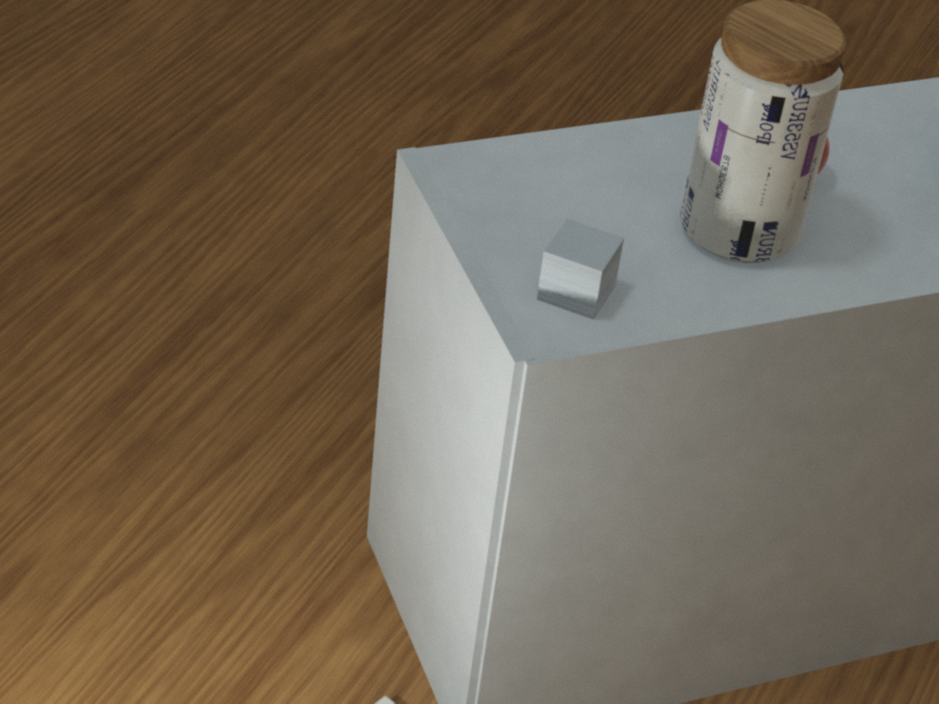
Give the depth of the block at column 580, row 268 relative to the camera. Tell me briefly.
I'd estimate 1.01 m.
Give the depth of the jar at column 762, row 130 relative to the camera. Tell me briefly.
I'd estimate 1.01 m.
Give the depth of the spot at column 564, row 651 relative to the camera. Tell me briefly.
I'd estimate 1.18 m.
Give the depth of the spot at column 570, row 116 relative to the camera. Tell me briefly.
I'd estimate 1.79 m.
Give the depth of the spot at column 811, row 633 relative to the camera. Tell me briefly.
I'd estimate 1.27 m.
Give the depth of the spot at column 672, row 407 relative to the camera. Tell me briefly.
I'd estimate 1.06 m.
What is the distance between the block at column 580, row 268 and the spot at column 570, row 116, measured point to point? Tell me briefly.
Close to 0.80 m.
From where this photo was taken, how far away is the spot at column 363, row 452? Tell me briefly.
It's about 1.42 m away.
